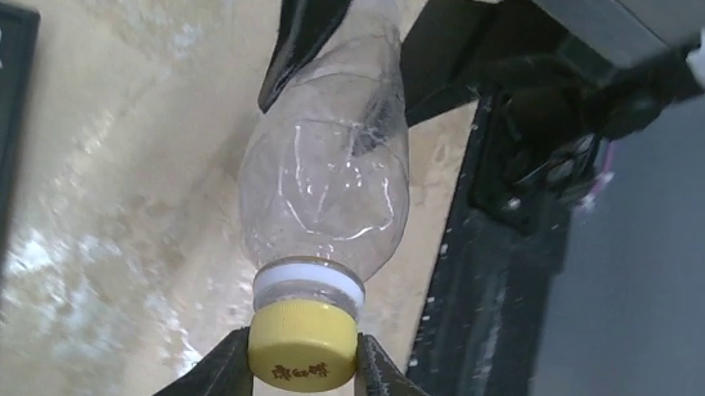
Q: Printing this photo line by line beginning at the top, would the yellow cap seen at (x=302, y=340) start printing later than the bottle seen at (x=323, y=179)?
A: Yes.
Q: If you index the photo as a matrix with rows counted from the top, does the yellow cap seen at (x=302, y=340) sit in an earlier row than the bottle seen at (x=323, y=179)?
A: No.
